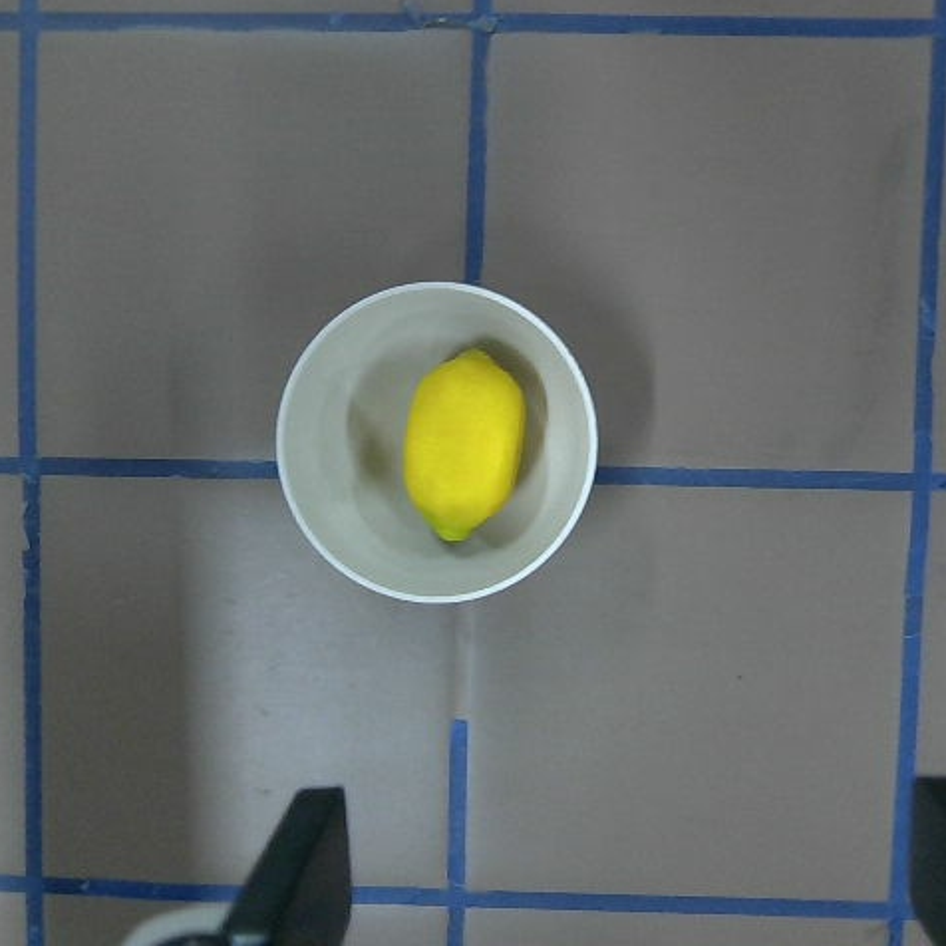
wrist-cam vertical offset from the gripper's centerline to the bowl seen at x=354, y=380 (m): up 0.068
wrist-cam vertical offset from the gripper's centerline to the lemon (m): up 0.043
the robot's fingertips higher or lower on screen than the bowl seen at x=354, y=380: lower
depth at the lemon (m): 0.441
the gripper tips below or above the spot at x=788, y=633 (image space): below
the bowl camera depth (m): 0.469
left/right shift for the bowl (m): left 0.114
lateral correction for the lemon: left
